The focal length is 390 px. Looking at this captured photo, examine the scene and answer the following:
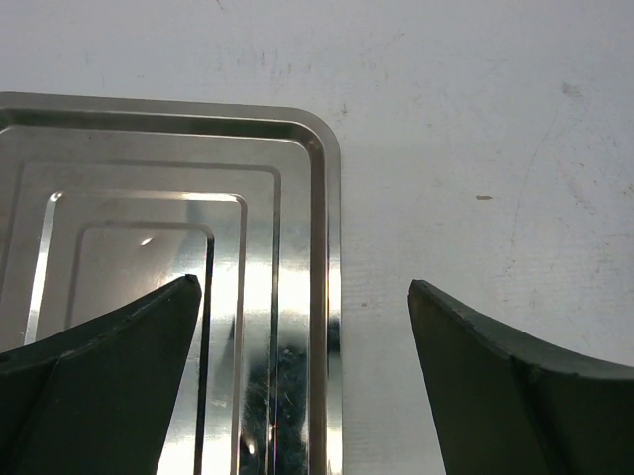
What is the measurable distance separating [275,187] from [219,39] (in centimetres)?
12.9

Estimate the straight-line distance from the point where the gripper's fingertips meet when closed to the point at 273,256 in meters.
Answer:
0.117

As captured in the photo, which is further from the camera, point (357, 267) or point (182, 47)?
point (182, 47)

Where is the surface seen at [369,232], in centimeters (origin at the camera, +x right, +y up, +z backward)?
(3.8, 0.7, -27.7)

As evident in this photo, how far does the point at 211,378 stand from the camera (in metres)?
0.244

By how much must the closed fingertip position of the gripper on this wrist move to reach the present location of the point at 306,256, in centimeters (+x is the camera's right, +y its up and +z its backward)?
(-0.1, 0.7, -11.6)

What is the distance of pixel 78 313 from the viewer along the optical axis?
0.244 meters

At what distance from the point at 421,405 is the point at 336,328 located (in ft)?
0.250

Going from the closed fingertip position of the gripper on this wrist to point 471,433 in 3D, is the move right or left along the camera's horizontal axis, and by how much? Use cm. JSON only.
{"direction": "right", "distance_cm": 4.2}

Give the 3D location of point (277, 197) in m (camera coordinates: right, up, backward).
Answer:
(-0.026, 0.031, -0.273)

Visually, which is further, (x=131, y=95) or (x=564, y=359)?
(x=131, y=95)

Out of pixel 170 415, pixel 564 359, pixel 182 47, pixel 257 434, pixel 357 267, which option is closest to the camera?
pixel 564 359

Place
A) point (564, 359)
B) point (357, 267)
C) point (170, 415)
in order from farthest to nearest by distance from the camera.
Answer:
1. point (357, 267)
2. point (170, 415)
3. point (564, 359)

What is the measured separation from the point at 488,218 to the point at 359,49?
16.6cm

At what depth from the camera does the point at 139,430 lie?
0.334 ft

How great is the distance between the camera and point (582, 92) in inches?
12.67

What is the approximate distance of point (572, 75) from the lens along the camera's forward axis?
0.325 m

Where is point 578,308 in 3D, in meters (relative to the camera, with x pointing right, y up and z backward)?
(0.191, -0.048, -0.280)

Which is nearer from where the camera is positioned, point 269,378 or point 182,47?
point 269,378

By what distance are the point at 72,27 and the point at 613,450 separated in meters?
0.375

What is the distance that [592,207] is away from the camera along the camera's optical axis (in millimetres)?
299

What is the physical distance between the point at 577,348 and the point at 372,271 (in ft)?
0.511

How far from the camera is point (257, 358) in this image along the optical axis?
9.79 inches

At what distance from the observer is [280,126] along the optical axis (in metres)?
0.281

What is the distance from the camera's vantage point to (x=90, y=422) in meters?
0.081

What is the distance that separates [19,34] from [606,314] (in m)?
0.476

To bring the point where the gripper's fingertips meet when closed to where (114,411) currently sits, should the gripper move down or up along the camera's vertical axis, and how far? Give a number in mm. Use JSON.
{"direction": "down", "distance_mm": 22}
